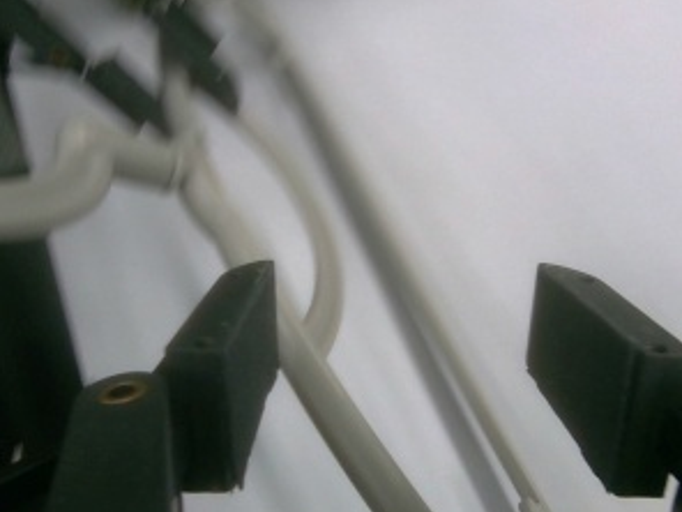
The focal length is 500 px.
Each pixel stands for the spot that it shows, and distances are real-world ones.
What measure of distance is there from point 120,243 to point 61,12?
0.597 feet

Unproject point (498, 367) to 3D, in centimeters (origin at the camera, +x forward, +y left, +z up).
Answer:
(20.6, -6.6, -4.7)

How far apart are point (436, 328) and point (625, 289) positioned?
0.282 ft

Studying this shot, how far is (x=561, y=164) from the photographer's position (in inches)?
9.73

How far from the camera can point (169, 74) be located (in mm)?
175

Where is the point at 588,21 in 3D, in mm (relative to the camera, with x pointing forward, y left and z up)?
(289, -146, 138)

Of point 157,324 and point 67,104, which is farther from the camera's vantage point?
point 67,104

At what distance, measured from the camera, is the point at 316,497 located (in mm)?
190

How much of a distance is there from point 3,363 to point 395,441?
231 mm

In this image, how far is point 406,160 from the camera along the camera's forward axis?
25.6cm

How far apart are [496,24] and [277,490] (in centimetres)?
27.5

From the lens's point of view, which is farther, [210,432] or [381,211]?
[381,211]

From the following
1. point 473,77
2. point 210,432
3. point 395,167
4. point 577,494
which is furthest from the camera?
point 473,77

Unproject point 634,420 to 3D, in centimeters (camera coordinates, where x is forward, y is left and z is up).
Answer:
(7.0, -4.3, -2.4)

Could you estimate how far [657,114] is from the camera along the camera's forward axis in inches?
10.10

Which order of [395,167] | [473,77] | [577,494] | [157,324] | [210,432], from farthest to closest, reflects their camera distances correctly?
[473,77], [395,167], [157,324], [577,494], [210,432]

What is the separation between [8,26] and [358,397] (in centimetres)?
17.6

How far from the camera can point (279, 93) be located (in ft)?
0.924

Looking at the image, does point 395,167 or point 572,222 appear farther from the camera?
point 395,167

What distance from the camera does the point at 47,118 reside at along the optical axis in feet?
0.941

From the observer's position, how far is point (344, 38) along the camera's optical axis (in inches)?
11.71

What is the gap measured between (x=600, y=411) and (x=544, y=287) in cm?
2.7

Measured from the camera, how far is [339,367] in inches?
8.33
